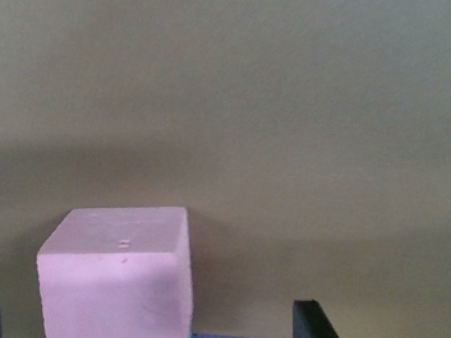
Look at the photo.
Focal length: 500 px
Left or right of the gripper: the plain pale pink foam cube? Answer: Left.
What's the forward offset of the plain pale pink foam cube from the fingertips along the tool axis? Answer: 5.3 cm.
